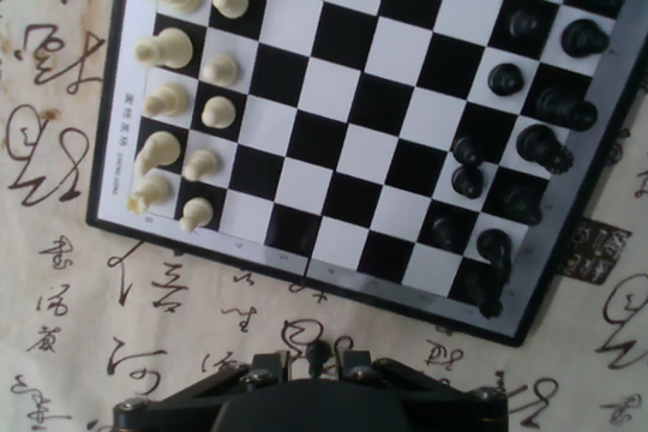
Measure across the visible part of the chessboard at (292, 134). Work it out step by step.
Real span ≈ 22.1 cm
Opposite edges: (101, 110), (597, 174)
Span in pixels = sqrt((597 - 101)^2 + (174 - 110)^2) = 500 px
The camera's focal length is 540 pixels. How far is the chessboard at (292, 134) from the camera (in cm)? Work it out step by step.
Distance from the camera = focal length * real span / span in pixels = 540 * 22.1 / 500 = 23.9 cm
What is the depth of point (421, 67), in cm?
22.6
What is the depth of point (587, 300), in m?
0.266
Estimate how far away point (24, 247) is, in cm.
28.7
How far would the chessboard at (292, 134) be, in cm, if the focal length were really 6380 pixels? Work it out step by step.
Distance from the camera = focal length * real span / span in pixels = 6380 * 22.1 / 500 = 282.0 cm
